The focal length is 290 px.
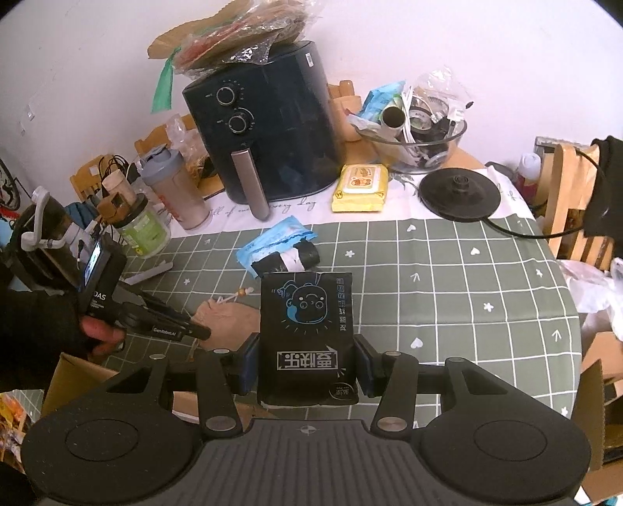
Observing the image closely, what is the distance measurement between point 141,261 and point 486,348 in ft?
2.20

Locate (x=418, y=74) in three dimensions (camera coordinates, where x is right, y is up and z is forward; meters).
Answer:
(0.285, 0.500, 0.581)

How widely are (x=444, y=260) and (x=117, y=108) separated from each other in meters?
1.21

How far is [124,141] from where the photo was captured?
3.115ft

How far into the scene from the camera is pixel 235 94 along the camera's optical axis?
1.271 feet

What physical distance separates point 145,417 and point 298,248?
375mm

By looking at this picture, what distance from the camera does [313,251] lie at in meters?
0.42

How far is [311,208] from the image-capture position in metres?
0.54

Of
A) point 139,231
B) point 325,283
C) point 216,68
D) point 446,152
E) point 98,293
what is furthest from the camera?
point 139,231

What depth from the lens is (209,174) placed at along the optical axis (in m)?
0.75

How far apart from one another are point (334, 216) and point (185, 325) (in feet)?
1.01

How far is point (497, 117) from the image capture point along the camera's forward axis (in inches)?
23.57

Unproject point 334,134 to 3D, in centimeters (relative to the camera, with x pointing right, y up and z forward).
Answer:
(5.4, 26.5, 52.4)

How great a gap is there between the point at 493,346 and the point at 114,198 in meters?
0.67

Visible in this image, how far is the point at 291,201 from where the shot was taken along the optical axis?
566mm

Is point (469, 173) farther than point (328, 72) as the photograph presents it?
No

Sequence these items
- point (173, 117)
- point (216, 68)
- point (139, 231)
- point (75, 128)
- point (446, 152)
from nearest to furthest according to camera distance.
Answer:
point (216, 68), point (446, 152), point (139, 231), point (173, 117), point (75, 128)

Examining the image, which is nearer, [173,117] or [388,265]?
[388,265]

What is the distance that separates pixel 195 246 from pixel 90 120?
0.99 meters

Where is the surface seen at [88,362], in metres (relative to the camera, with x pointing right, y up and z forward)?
(-0.211, -0.089, 0.213)

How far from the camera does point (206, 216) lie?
590 millimetres

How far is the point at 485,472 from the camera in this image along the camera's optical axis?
0.04 metres

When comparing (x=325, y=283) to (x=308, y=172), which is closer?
(x=325, y=283)
